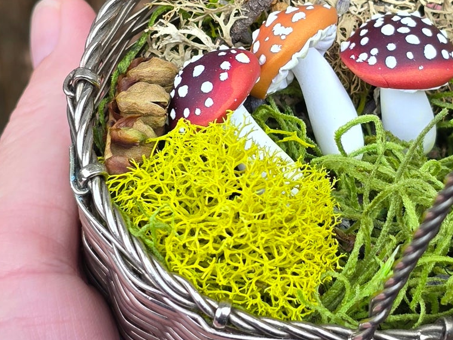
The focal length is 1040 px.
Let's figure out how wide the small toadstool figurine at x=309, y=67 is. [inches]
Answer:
0.8 in.
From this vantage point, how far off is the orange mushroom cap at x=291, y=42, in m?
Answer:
0.211 m.
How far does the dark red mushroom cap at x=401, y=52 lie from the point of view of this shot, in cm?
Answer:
20.7 cm.
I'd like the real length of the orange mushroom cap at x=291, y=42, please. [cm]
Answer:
2.4 cm.
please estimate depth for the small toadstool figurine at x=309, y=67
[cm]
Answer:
22.3 cm.
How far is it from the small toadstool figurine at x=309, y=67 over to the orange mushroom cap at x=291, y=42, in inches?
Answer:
0.5 in.
